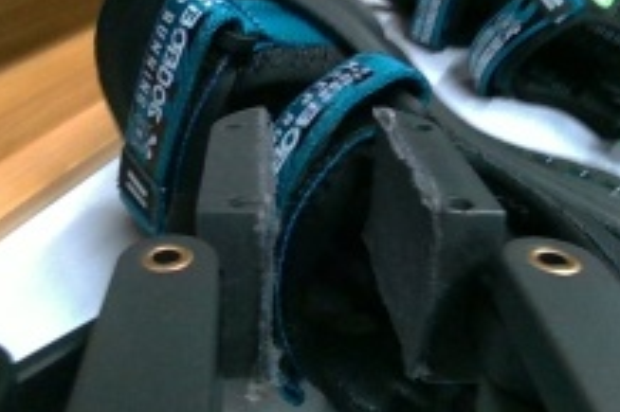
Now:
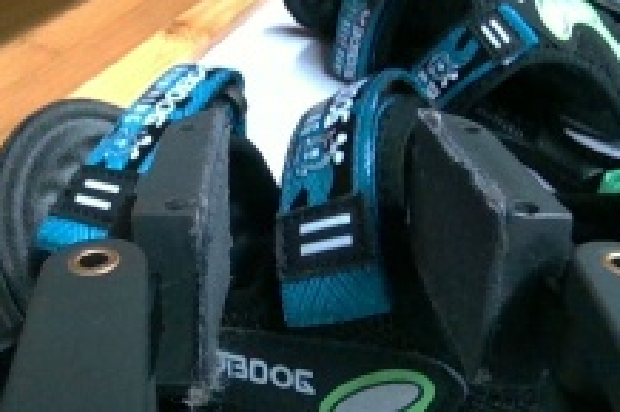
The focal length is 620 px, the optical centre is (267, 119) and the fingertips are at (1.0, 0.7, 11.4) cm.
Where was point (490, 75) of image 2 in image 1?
[545, 30]
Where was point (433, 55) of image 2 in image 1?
[500, 15]
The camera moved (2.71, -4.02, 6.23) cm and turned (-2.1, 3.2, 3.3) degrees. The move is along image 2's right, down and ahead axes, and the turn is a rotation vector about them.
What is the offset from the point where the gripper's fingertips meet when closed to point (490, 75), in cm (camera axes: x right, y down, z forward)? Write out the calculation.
In image 1: (545, 30)
Lens distortion: small
Corrected for the turn = (545, 30) rotated by (2.1, -3.2, -3.3) degrees = (500, -6)
Parallax in y = -6 - 75 = -81 px
Pixels from centre = -6 - 119 = -125 px
Depth = (focal length * move down - pixels from centre * move ahead) / parallax = (620 * (-4.02) - (-125) * 6.23) / (-81) = (-2492.4 - (-778.75)) / (-81) = -1713.65 / (-81) = 21.2 cm
Right of the camera = (x - centre x) * depth / focal length = (490 - 267) * 21.2 / 620 = 7.6 cm
Down from the camera = (y - centre y) * depth / focal length = (75 - 119) * 21.2 / 620 = -1.5 cm
Offset = (right, down, depth) - fingertips = (7.6, -1.5, 21.2) - (1.0, 0.7, 11.4) = (6.6, -2.2, 9.8) cm
Would the fingertips close on that exact spot? no
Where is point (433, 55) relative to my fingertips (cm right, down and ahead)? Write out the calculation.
In image 1: (500, 15)
Lens distortion: small
Corrected for the turn = (500, 15) rotated by (2.1, -3.2, -3.3) degrees = (456, -18)
Parallax in y = -18 - 55 = -73 px
Pixels from centre = -18 - 119 = -137 px
Depth = (focal length * move down - pixels from centre * move ahead) / parallax = (620 * (-4.02) - (-137) * 6.23) / (-73) = (-2492.4 - (-853.51)) / (-73) = -1638.89 / (-73) = 22.5 cm
Right of the camera = (x - centre x) * depth / focal length = (433 - 267) * 22.5 / 620 = 6.0 cm
Down from the camera = (y - centre y) * depth / focal length = (55 - 119) * 22.5 / 620 = -2.3 cm
Offset = (right, down, depth) - fingertips = (6.0, -2.3, 22.5) - (1.0, 0.7, 11.4) = (5.0, -3.0, 11.1) cm
Would the fingertips close on that exact spot? no
